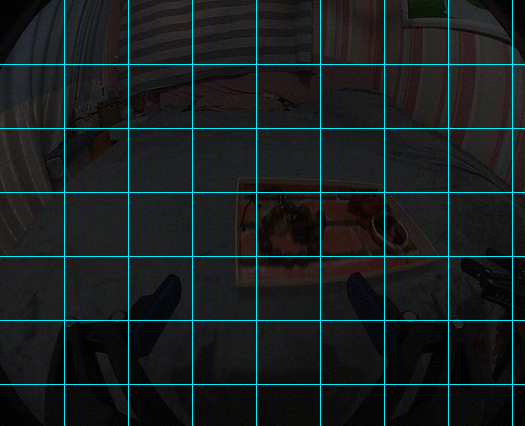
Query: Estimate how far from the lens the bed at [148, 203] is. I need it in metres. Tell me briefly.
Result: Maybe 0.369 metres.
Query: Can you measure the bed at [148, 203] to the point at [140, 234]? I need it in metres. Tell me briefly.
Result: That's roughly 0.096 metres.
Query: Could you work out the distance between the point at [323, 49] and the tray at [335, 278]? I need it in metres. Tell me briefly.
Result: Somewhere around 2.059 metres.
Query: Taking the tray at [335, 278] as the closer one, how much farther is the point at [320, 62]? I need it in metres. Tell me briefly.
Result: 1.164 metres more distance.
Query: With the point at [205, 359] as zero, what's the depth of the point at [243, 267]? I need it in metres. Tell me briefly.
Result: The point at [243, 267] is farther by 0.103 metres.
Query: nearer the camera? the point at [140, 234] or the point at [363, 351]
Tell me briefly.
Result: Looks like the point at [363, 351].
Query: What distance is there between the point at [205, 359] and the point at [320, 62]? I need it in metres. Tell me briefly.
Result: ~2.032 metres
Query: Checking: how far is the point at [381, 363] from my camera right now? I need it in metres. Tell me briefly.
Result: 0.150 metres, roughly.
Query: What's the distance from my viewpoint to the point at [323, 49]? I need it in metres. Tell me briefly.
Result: The depth is 1.369 metres.
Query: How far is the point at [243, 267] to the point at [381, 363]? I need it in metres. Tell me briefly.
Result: Estimated: 0.218 metres.
